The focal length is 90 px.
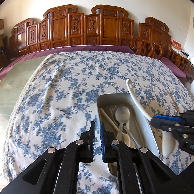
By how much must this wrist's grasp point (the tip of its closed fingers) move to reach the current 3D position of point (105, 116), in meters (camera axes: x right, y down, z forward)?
(0.023, 0.013, 0.129)

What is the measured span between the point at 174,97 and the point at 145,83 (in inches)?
7.17

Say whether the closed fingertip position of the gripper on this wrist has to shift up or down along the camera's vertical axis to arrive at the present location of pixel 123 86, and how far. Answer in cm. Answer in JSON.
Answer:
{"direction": "up", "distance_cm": 8.7}

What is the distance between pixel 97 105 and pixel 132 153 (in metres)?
0.179

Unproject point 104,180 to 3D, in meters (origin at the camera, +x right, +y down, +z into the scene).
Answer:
(0.016, 0.192, 0.145)

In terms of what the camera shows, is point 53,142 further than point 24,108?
No

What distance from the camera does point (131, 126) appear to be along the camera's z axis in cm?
24.7

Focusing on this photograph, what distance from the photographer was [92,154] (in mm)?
69

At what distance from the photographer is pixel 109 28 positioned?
1014 mm

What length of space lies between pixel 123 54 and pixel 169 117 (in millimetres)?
632

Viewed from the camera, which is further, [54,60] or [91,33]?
[91,33]

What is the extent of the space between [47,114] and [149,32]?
5.383ft

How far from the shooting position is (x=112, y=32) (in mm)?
1044

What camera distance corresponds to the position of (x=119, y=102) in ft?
0.928

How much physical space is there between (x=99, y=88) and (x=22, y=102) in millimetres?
322

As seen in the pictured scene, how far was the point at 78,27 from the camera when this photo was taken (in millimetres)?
977

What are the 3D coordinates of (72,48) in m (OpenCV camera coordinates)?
(-0.315, -0.614, 1.011)

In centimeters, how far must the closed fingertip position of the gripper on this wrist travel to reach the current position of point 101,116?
13.5

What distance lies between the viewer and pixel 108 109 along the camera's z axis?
28.0 cm

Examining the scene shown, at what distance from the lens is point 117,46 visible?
1.105 m

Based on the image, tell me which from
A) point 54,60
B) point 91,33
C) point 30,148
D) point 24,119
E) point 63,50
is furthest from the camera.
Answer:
point 91,33

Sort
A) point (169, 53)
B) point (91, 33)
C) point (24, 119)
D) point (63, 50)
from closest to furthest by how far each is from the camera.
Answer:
point (24, 119) → point (63, 50) → point (91, 33) → point (169, 53)

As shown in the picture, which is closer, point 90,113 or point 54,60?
point 90,113

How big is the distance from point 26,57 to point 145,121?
1.497m

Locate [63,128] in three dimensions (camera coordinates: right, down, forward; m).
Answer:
(-0.094, 0.087, 0.235)

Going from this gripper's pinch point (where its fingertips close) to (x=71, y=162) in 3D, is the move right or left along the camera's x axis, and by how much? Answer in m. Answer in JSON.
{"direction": "left", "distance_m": 0.020}

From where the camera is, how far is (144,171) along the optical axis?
0.144 feet
